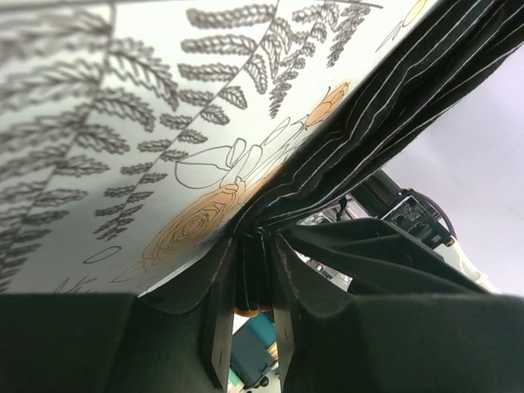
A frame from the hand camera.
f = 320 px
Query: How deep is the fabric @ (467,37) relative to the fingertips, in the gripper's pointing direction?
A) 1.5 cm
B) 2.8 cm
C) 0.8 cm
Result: B)
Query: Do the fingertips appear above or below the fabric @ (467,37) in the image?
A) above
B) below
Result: B)
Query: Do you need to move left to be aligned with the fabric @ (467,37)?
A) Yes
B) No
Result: B)
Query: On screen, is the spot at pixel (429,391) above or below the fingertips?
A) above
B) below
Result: B)
